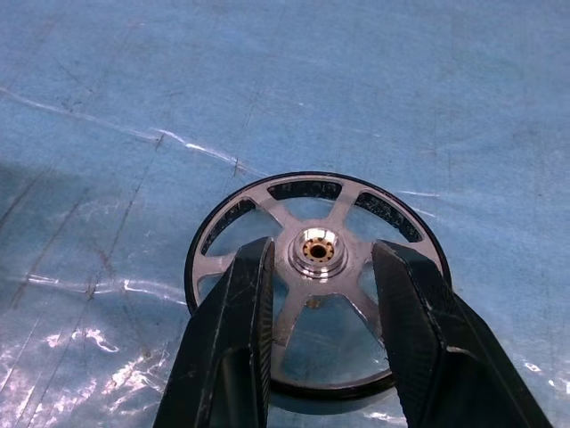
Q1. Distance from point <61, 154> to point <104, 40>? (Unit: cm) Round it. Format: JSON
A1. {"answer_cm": 7}

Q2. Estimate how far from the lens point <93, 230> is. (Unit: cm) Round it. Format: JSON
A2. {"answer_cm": 14}

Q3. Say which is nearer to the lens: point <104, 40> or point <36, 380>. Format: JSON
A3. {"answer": "point <36, 380>"}

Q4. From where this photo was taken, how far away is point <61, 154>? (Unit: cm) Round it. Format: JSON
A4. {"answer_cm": 15}

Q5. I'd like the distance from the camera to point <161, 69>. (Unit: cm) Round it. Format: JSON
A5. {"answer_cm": 18}

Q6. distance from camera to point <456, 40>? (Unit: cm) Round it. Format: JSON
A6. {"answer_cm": 20}

